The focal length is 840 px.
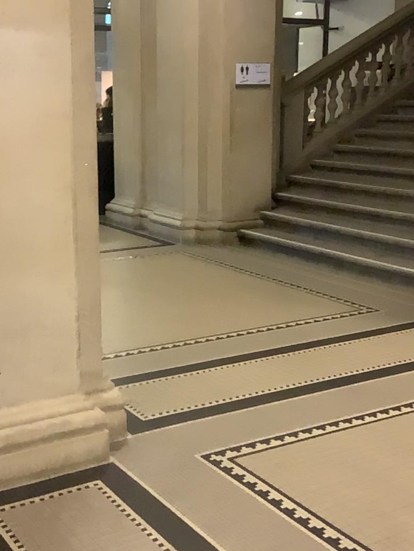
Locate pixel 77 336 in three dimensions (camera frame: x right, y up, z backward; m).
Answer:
(-0.55, -0.26, -3.55)

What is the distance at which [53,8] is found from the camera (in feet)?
10.4

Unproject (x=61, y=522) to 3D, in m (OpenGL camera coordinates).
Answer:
(-0.52, -0.88, -3.00)

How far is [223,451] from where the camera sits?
11.8ft

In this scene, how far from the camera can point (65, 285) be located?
11.1 ft

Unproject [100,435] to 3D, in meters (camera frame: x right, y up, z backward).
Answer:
(-0.45, -0.67, -3.56)

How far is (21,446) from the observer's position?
334cm

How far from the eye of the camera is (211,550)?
2835 millimetres

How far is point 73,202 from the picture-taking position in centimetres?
340

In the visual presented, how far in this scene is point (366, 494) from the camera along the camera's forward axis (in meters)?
3.24

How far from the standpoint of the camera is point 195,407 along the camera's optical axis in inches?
161

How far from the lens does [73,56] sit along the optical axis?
10.7 feet
